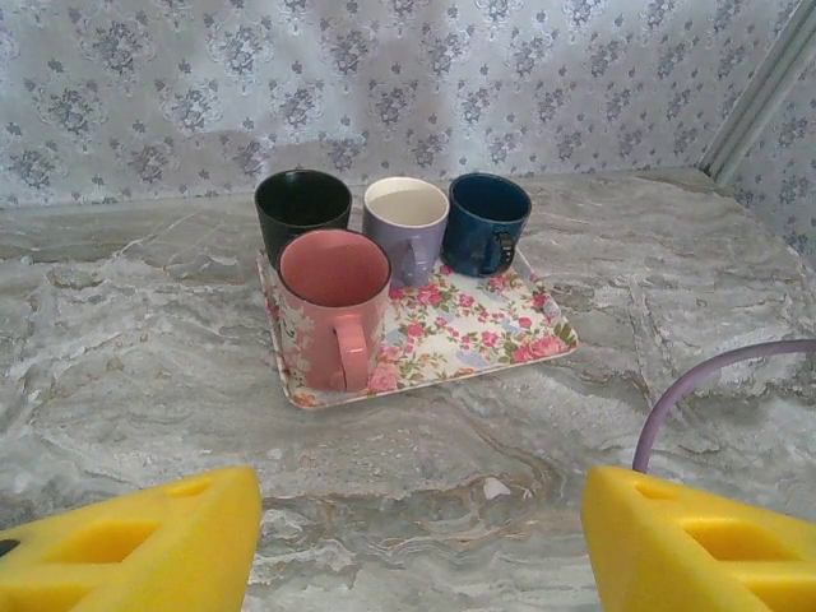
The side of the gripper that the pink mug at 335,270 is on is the left.
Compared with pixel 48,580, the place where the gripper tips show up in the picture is higher.
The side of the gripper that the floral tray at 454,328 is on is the right.
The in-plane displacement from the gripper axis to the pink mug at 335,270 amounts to 7.1 cm left and 8.4 cm down.
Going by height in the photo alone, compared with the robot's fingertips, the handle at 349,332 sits higher.
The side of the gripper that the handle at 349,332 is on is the left.
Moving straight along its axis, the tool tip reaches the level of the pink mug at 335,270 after 32.6 cm.
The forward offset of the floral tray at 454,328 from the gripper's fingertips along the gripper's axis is 38.4 cm.
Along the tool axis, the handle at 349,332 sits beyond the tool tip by 23.9 cm.
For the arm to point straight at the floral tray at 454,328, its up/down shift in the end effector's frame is 16.9 cm down.
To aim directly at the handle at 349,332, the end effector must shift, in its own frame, down.
